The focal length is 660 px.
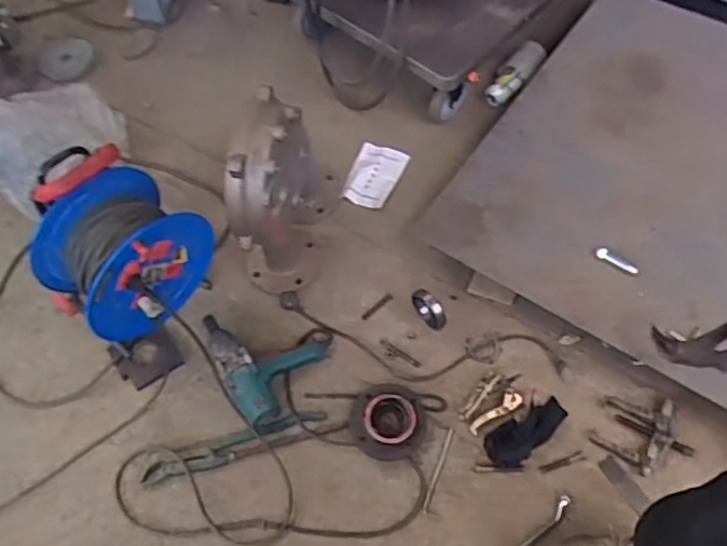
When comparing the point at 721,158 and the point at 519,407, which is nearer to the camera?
the point at 519,407

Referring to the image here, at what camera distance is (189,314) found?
4.780ft

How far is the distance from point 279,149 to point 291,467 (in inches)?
24.70

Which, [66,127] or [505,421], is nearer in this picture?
[505,421]

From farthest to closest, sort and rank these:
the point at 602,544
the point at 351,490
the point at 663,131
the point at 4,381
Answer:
the point at 663,131, the point at 4,381, the point at 351,490, the point at 602,544

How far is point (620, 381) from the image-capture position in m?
1.346

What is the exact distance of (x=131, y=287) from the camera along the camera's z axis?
4.139ft

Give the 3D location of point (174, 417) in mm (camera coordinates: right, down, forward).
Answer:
(-390, 297, 1355)

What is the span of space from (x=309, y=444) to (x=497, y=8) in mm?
1149

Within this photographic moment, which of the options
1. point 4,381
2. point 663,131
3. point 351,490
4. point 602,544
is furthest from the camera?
point 663,131

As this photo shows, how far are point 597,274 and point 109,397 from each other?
106.0 cm

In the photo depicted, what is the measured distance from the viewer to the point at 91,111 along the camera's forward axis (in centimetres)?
173.6

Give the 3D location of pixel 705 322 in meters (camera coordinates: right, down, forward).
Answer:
(0.651, 0.093, 1.250)

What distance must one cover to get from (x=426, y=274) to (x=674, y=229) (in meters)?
0.546

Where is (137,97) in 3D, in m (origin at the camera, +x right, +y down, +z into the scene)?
(-0.624, -0.484, 1.816)

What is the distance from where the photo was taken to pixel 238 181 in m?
1.264

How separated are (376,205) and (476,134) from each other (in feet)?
1.209

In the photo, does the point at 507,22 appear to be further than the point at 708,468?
Yes

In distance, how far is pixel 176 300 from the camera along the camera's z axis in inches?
56.37

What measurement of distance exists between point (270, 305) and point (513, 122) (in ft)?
2.417

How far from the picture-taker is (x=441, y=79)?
1574 mm

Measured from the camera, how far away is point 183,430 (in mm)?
1340

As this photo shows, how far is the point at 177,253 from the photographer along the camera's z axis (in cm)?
131.7
